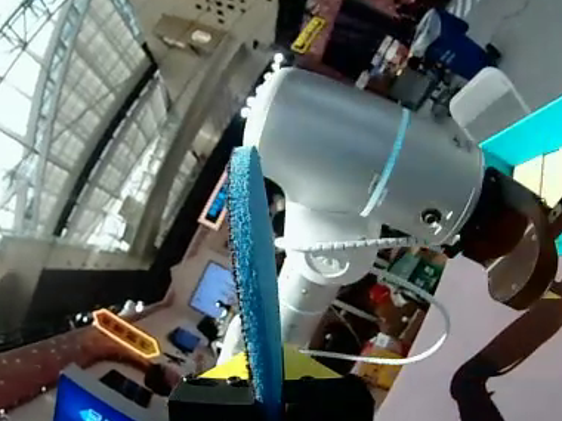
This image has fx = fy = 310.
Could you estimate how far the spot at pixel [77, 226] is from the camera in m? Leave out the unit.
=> 4.78
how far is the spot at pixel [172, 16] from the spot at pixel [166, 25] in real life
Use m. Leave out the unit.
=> 0.25
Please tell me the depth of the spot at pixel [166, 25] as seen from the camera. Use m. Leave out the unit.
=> 5.19
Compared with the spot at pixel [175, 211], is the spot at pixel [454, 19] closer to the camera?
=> Yes
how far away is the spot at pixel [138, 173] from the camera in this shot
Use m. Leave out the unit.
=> 5.97
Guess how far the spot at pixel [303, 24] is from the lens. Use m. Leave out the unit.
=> 5.62
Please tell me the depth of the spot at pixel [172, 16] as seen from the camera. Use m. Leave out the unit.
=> 5.21
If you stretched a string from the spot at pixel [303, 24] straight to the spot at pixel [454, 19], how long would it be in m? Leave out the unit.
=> 3.91
